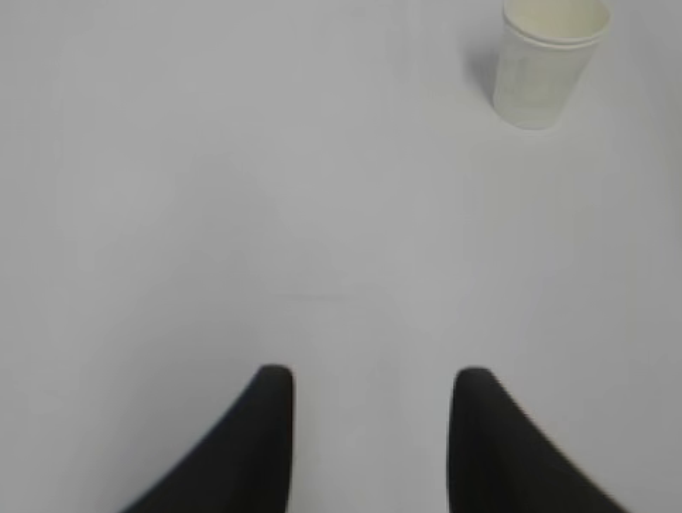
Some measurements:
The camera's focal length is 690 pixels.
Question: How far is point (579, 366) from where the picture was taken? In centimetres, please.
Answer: 38 centimetres

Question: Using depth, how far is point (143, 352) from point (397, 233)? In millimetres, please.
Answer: 164 millimetres

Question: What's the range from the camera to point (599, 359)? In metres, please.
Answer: 0.38 metres

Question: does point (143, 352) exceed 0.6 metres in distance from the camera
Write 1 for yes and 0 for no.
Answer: 0

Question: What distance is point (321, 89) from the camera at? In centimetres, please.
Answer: 52 centimetres

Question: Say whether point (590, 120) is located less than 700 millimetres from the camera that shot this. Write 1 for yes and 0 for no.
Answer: 1

